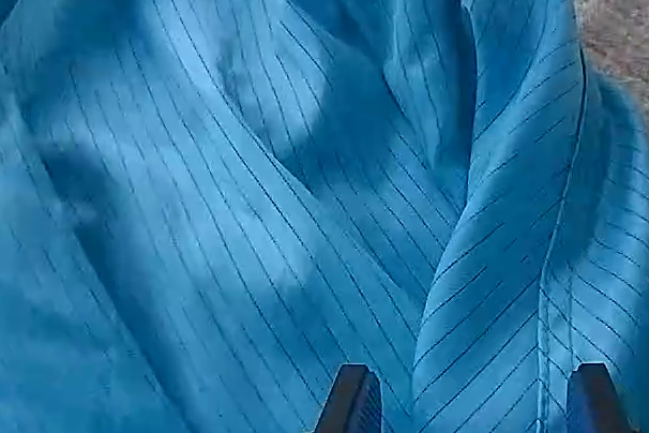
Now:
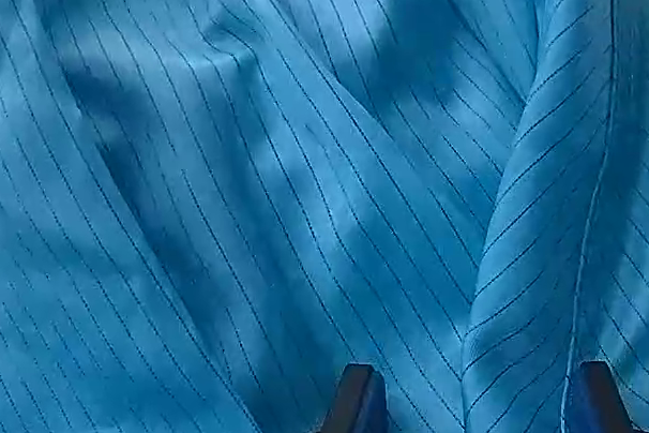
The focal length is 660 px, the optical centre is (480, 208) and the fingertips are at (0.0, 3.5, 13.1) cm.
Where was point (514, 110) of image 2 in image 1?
[441, 196]
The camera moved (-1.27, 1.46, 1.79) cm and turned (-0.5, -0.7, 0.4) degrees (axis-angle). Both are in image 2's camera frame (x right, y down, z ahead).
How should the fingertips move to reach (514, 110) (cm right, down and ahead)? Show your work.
In image 1: (441, 196)
Lens distortion: small
Corrected for the turn = (441, 196) rotated by (0.5, 0.7, -0.4) degrees = (449, 190)
Shift in y = 190 - 110 = 80 px
Pixels from centre = 190 - 208 = -18 px
Depth = (focal length * move down - pixels from centre * move ahead) / shift = (660 * 1.46 - (-18) * 1.79) / 80 = (963.6 - (-32.22)) / 80 = 995.82 / 80 = 12.4 cm
Right of the camera = (x - centre x) * depth / focal length = (514 - 480) * 12.4 / 660 = 0.6 cm
Down from the camera = (y - centre y) * depth / focal length = (110 - 208) * 12.4 / 660 = -1.8 cm
From the fingertips = (right, down, depth) - fingertips = (0.6, -1.8, 12.4) - (0.0, 3.5, 13.1) = (0.6, -5.3, -0.7) cm
Is that point where the fingertips would close? no
